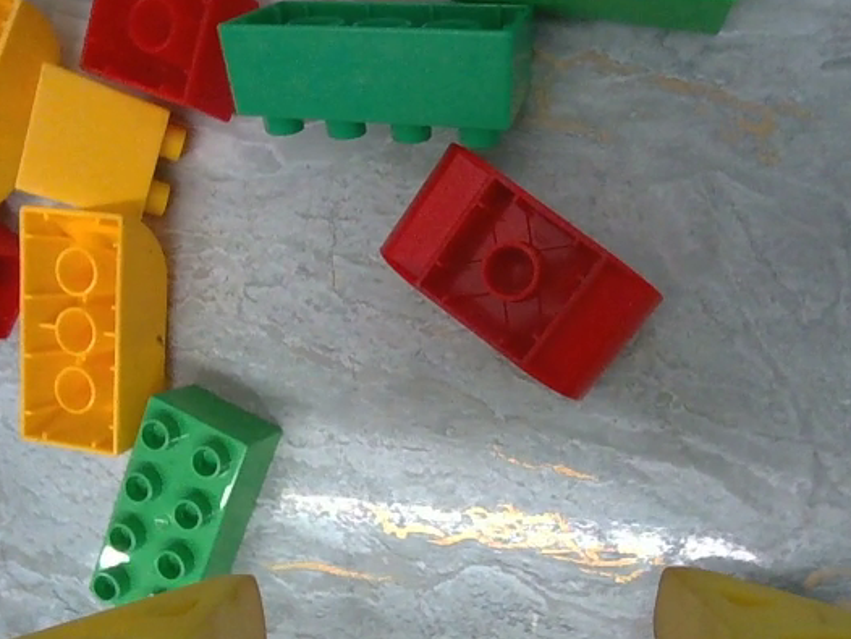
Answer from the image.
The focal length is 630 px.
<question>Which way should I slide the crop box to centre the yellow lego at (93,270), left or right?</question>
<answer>left</answer>
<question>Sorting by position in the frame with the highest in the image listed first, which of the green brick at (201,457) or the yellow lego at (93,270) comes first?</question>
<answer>the yellow lego</answer>
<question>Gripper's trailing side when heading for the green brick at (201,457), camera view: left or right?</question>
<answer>right</answer>
